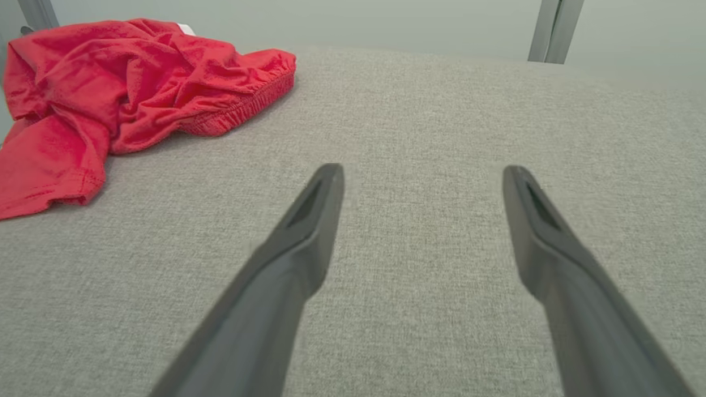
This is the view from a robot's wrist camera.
Query: am i right that the point at (244, 233) is further from camera than the crumpled red garment at (127, 79)
Result: No
Query: So how far away from us is the point at (438, 191) in this picture? [centimetres] Reply in plain English.
Result: From the look of it, the point at (438, 191) is 25.8 cm from the camera.
Query: what's the real distance the crumpled red garment at (127, 79) to the point at (39, 111)
[centimetres] Reply in plain English.
Result: Straight-line distance, the crumpled red garment at (127, 79) to the point at (39, 111): 7.2 cm.
Query: how far past the point at (483, 284) is the point at (213, 104), depth-wise
[centimetres] Reply in plain English.
Result: The extra depth of the point at (213, 104) over the point at (483, 284) is 9.6 cm.
